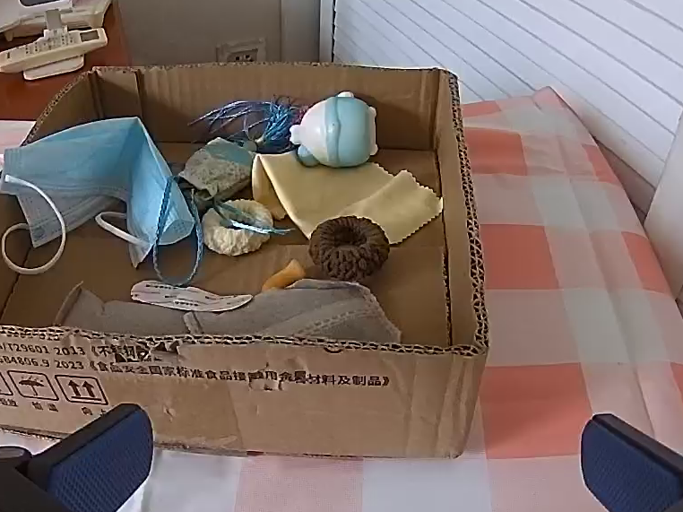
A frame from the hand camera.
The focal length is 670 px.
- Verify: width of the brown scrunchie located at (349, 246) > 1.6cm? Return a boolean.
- True
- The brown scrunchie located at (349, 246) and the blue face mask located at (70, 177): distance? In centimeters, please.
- 16.1cm.
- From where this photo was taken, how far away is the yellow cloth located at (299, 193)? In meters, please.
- 0.389m.
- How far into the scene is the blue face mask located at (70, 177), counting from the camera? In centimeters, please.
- 34.5cm.
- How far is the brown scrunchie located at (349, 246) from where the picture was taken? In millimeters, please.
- 351mm.
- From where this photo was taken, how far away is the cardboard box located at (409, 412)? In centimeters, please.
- 26.1cm.
